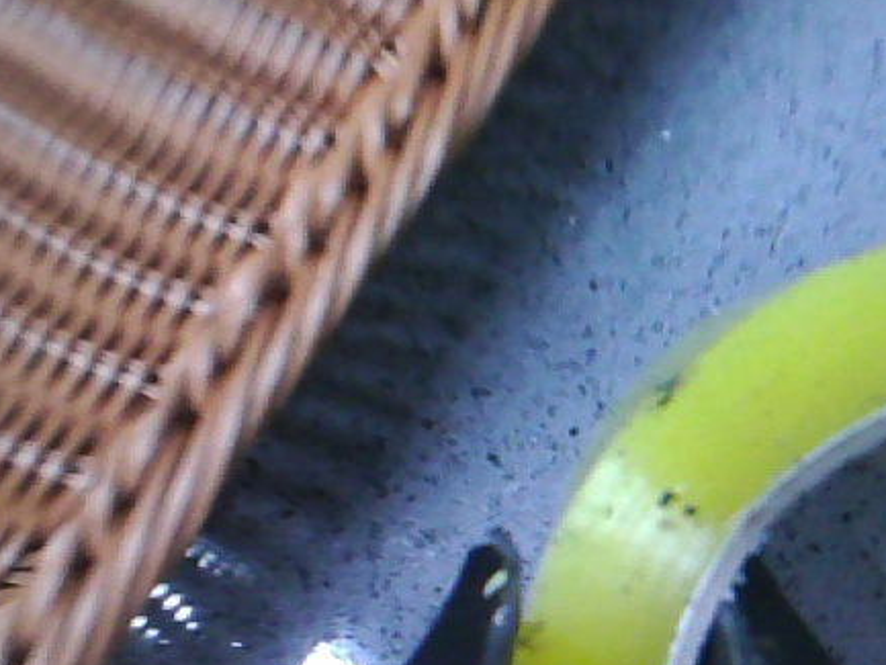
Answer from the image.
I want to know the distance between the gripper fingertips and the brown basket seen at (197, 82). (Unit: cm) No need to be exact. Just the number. 16
